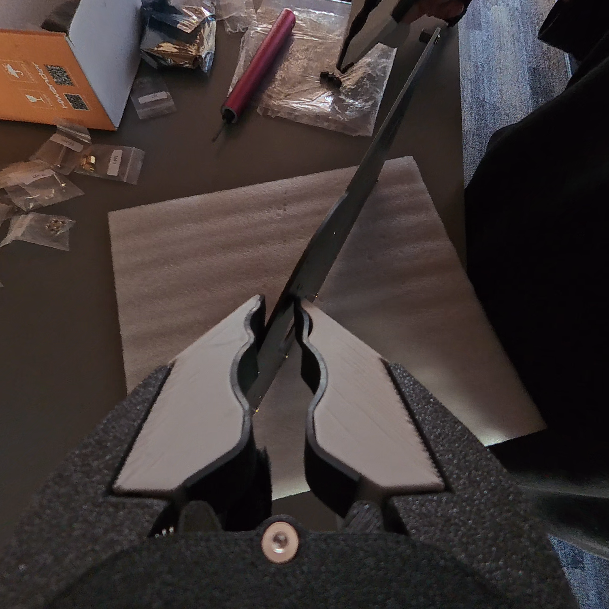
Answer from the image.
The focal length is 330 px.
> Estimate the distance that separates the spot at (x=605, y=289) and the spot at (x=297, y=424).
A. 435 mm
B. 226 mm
B
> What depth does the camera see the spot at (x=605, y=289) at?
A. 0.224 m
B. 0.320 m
A
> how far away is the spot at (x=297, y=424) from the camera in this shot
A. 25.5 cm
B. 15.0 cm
A
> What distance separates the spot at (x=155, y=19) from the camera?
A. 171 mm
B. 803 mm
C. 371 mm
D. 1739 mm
C
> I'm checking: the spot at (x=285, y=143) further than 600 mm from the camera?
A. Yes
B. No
B
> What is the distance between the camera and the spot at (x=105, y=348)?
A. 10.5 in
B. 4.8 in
A
